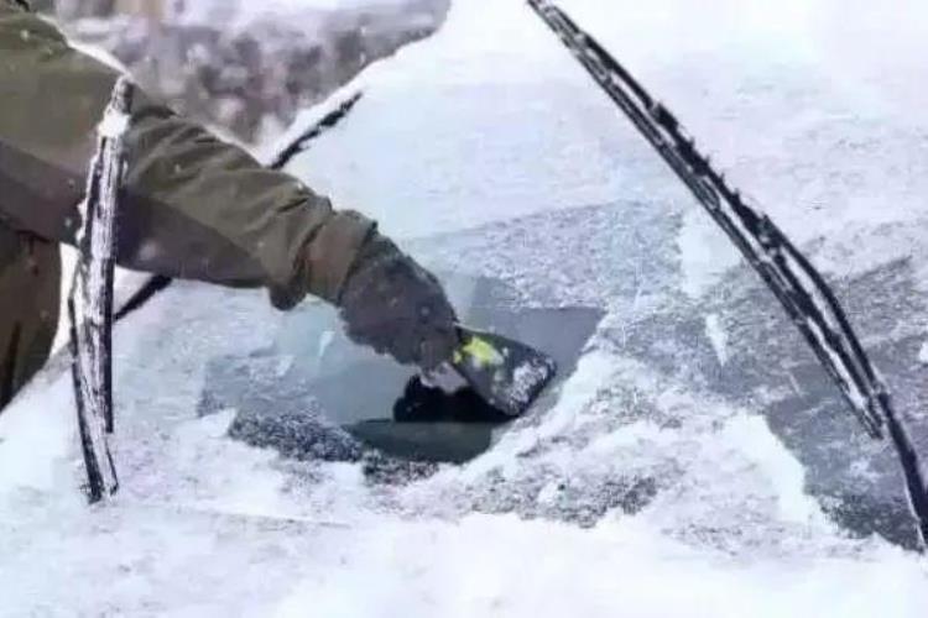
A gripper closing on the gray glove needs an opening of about 10cm.
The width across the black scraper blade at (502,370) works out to 9cm.
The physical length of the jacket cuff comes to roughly 12cm.
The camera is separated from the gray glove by 239cm.
